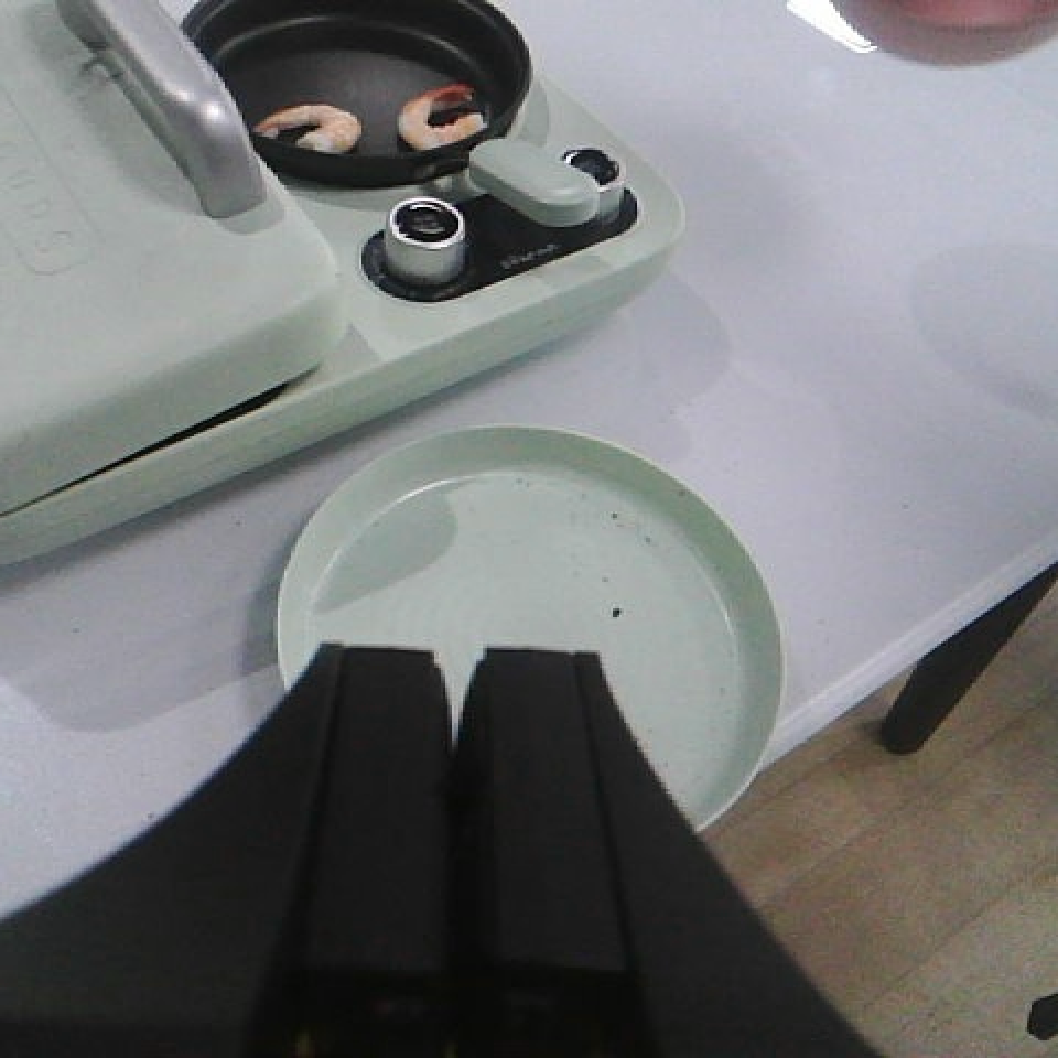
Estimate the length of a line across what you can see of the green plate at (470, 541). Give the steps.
Real span ≈ 18.3 cm
Edge pixels: (314, 516), (782, 679)
Apparent span = √((782 − 314)² + (679 − 516)²) = 496 px
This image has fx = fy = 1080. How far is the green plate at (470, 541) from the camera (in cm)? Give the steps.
Depth = focal length × real span ÷ apparent span = 1080 × 18.3 ÷ 496 = 39.8 cm
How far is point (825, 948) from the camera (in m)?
1.14
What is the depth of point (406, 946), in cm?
7.2
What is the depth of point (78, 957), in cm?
6.4
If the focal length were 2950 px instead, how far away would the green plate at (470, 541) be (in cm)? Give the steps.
Depth = focal length × real span ÷ apparent span = 2950 × 18.3 ÷ 496 = 108.8 cm
